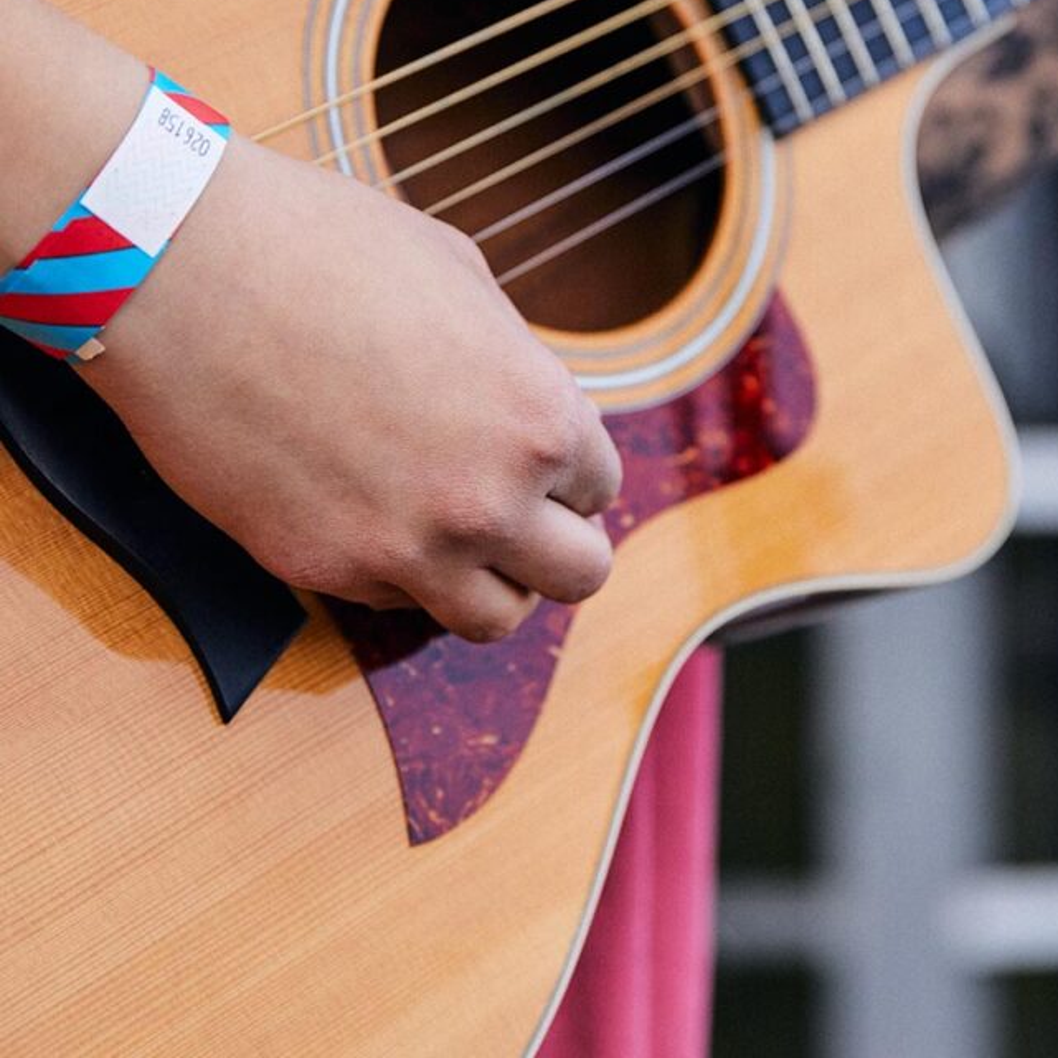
Along the camera's viewing axis, the red pickguard near x=510, y=677 is 70.4 centimetres out.
From the lens, the guitar sound hole near x=555, y=124 is about 77.1 centimetres away.
Going straight from the red pickguard near x=510, y=677 to the guitar sound hole near x=555, y=124 covers 14.6 centimetres.
